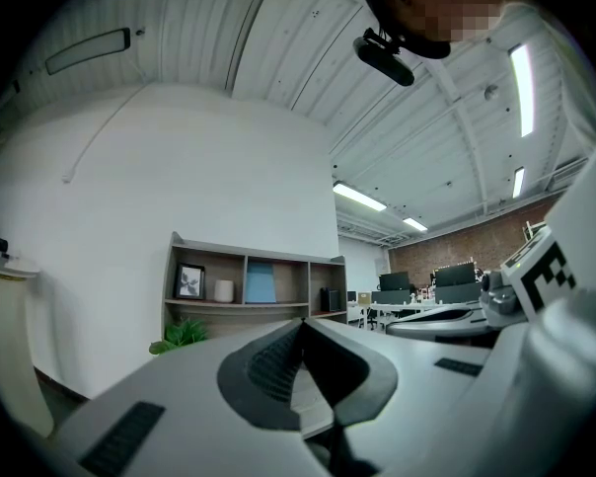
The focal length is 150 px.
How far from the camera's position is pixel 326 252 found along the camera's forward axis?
952 mm

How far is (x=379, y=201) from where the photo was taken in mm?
2221

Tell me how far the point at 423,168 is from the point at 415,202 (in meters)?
1.155

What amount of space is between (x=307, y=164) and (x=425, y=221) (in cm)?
441.5

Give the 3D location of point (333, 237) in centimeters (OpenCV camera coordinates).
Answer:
(24.4, -0.8, 101.7)

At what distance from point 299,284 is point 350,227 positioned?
359.9 centimetres

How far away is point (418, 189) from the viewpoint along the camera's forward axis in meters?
2.356

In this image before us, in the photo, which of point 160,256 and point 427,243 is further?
point 427,243

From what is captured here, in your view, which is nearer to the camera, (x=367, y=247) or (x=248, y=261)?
(x=248, y=261)

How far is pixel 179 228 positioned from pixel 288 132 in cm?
113.3

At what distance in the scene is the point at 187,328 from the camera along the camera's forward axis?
0.417 metres

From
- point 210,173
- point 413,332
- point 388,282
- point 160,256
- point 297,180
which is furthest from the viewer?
point 388,282

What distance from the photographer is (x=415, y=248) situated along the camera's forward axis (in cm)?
426.2

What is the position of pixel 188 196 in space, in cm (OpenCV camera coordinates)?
(-56.7, -22.7, 66.3)

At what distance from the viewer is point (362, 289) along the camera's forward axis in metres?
4.117

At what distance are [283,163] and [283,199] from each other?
31.1 cm

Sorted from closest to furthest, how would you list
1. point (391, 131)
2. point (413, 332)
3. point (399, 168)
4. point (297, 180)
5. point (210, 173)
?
1. point (413, 332)
2. point (210, 173)
3. point (297, 180)
4. point (391, 131)
5. point (399, 168)

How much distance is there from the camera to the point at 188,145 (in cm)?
72.3

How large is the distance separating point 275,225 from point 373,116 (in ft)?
5.544

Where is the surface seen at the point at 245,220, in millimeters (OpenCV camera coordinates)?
(-282, -97, 768)

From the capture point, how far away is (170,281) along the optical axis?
0.459m

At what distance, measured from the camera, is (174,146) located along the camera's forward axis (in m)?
0.677

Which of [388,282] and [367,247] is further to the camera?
[367,247]
